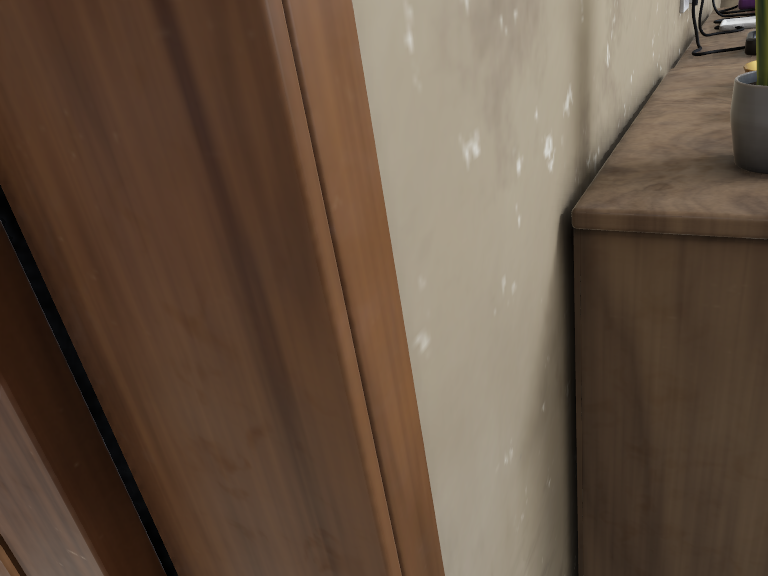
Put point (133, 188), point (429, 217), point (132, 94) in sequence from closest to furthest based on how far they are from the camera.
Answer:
point (132, 94)
point (133, 188)
point (429, 217)

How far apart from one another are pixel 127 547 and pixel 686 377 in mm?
533

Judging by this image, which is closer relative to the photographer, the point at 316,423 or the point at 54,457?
the point at 316,423

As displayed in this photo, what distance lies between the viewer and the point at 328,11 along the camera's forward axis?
0.23 meters

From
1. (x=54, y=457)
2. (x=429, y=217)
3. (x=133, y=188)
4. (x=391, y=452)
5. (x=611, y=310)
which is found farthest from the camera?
(x=611, y=310)

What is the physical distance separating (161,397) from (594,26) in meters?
0.56

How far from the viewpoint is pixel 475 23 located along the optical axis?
0.38 m

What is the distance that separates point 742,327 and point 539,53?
317 millimetres

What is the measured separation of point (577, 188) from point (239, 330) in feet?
1.51

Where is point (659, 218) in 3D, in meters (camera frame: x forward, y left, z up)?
(0.548, -0.247, 0.062)

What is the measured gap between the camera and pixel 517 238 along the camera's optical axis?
490 millimetres

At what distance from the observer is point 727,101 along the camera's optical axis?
2.747 ft

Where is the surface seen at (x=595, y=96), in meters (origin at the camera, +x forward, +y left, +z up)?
(0.671, -0.232, 0.210)

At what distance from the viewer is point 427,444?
38.0cm

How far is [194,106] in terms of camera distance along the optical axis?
240mm

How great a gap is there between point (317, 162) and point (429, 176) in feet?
0.39

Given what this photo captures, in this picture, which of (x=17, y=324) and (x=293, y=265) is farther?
(x=17, y=324)

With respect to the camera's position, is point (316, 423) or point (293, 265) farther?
point (316, 423)

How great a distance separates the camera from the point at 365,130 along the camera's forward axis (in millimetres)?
264

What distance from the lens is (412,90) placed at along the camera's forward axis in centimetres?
31.7

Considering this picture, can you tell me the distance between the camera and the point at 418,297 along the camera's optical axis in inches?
13.69

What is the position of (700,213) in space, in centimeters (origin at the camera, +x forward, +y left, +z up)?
(53.3, -27.6, 6.5)

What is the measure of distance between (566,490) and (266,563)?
0.47 meters
